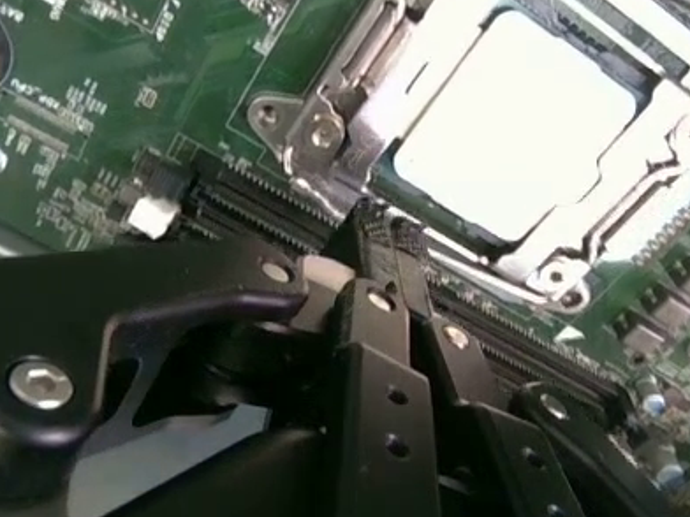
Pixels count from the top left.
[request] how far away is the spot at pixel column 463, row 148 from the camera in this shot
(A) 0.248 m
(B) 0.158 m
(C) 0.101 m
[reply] B
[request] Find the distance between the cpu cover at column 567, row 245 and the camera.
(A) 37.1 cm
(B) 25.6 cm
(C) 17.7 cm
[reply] C
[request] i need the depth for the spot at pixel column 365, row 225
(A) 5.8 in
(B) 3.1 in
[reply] A
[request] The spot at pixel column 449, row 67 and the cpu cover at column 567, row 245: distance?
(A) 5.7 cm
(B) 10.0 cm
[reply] A
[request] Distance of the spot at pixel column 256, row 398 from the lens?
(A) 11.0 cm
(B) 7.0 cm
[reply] A
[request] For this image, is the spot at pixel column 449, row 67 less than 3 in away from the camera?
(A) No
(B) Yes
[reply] A
